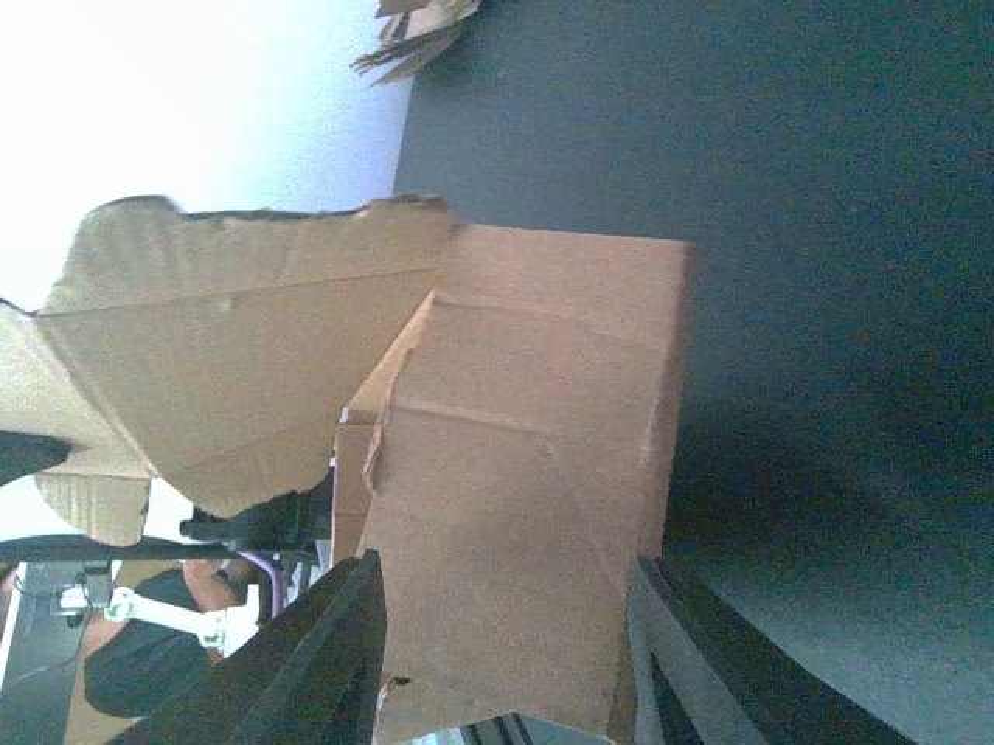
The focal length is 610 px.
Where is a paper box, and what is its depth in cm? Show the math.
Pixel: (519, 469)
Edges: (491, 714), (547, 233)
Span in pixels = √((547 − 491)² + (714 − 233)²) = 484 px
True span ≈ 9.8 cm
Distance from the camera = focal length × true span / span in pixels = 610 × 9.8 / 484 = 12.4 cm
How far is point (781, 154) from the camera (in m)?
0.182
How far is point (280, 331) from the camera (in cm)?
15.1
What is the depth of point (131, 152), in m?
0.648
